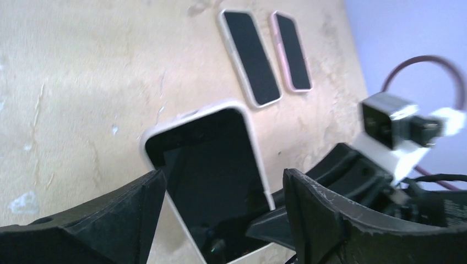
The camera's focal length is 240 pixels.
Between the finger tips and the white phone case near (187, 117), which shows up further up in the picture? the white phone case near (187, 117)
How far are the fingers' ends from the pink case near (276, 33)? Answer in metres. 0.344
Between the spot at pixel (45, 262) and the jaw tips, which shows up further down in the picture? the spot at pixel (45, 262)
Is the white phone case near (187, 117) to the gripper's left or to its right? left
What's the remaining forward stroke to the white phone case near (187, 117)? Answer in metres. 0.028
